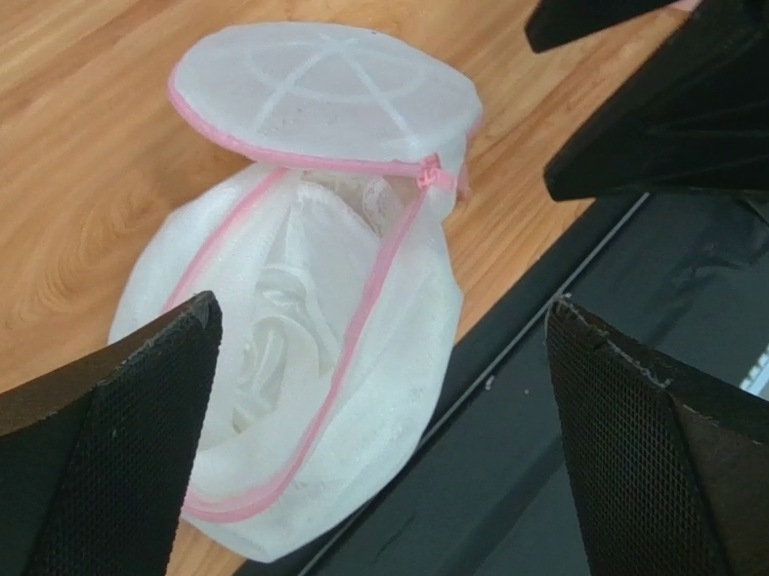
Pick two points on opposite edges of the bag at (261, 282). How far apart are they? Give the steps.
Real size ≈ 14.8 cm
Edges: (141, 254), (456, 328)
Size in the image = √((456 - 141)² + (328 - 254)²) = 324 px
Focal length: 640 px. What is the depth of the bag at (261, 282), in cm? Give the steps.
Depth = focal length × real size / size in the image = 640 × 14.8 / 324 = 29.2 cm
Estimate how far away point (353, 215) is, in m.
0.298
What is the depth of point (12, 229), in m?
0.328
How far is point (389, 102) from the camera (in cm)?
28.7
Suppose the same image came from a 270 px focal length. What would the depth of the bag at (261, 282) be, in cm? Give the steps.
Depth = focal length × real size / size in the image = 270 × 14.8 / 324 = 12.3 cm
